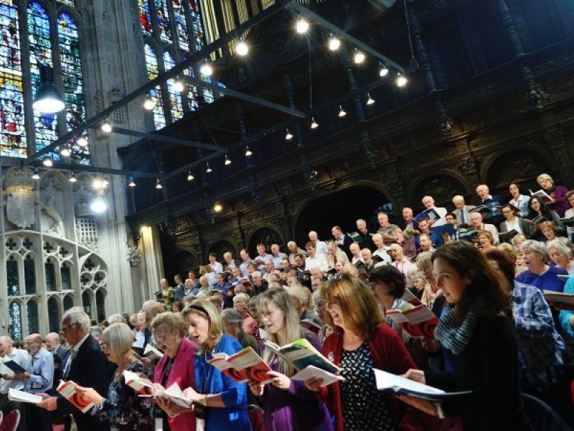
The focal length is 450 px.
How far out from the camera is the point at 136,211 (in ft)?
46.7

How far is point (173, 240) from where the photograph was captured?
1380cm

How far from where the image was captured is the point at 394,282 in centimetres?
300

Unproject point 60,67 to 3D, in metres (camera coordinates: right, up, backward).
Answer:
(-7.61, 4.97, -14.96)

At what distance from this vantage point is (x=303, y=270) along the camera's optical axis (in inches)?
327

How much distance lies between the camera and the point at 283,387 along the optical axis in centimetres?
226

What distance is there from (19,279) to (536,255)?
42.2ft

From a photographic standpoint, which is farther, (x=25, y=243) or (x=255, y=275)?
(x=25, y=243)

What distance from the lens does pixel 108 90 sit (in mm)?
14989

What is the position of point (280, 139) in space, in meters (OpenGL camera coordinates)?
(-0.18, 1.89, -11.35)

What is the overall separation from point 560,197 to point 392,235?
251 centimetres

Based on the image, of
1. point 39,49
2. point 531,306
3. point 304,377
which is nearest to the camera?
point 304,377

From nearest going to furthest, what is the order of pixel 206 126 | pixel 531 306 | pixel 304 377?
pixel 304 377 → pixel 531 306 → pixel 206 126

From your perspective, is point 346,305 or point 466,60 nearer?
point 346,305

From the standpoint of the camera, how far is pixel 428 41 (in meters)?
9.36

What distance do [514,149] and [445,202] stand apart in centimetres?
157

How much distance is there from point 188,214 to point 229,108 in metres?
3.29

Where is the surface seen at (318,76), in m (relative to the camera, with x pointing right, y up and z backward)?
(0.75, 3.31, -10.89)

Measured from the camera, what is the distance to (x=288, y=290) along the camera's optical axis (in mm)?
3239

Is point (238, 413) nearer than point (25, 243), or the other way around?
point (238, 413)

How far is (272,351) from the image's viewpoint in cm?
264

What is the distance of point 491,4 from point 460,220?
4.36 metres

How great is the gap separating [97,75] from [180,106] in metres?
3.31
